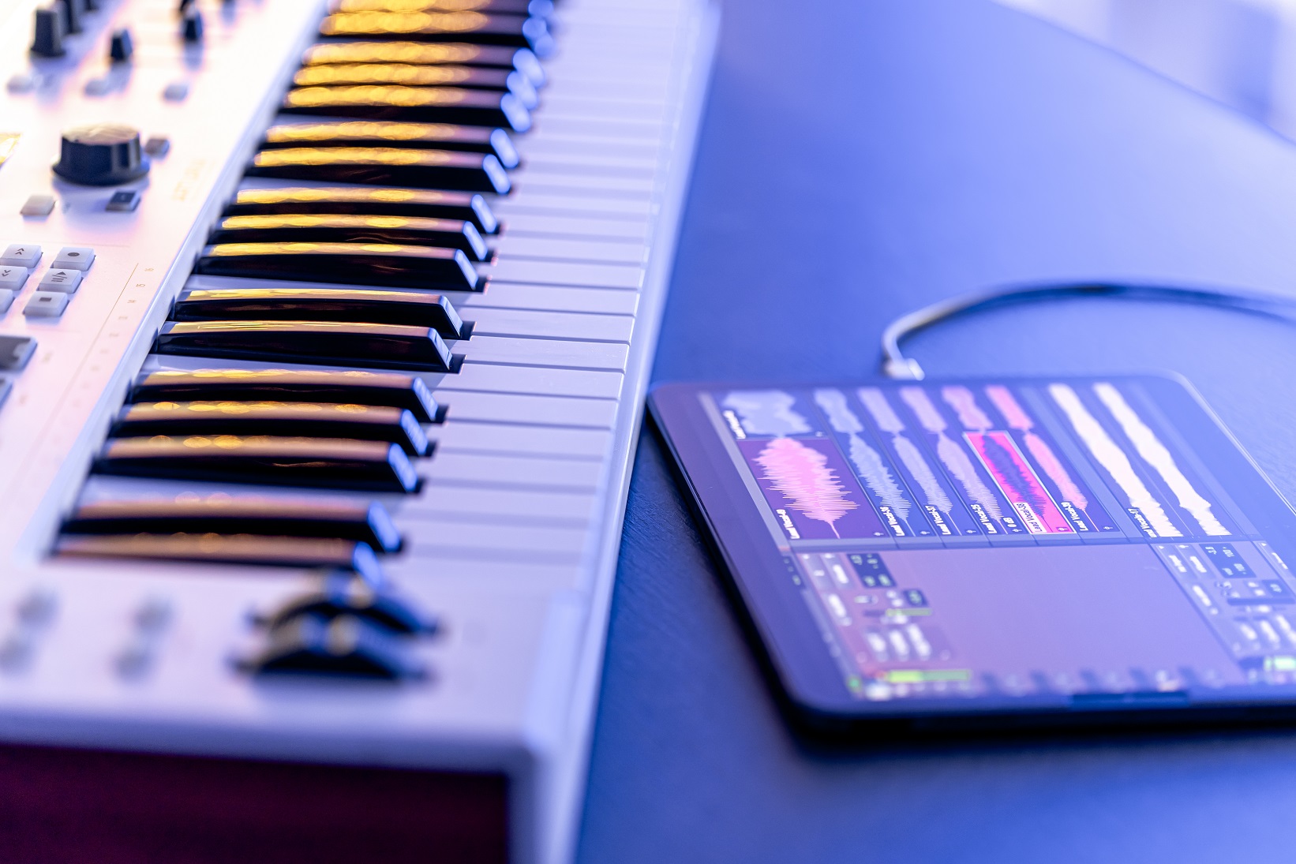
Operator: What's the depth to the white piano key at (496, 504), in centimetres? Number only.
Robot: 48.7
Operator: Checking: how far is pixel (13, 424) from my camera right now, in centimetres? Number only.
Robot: 48.5
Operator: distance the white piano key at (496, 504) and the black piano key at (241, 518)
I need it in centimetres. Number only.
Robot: 6.6
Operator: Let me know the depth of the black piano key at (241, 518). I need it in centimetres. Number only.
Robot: 47.3
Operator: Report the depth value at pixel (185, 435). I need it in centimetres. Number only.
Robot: 50.2
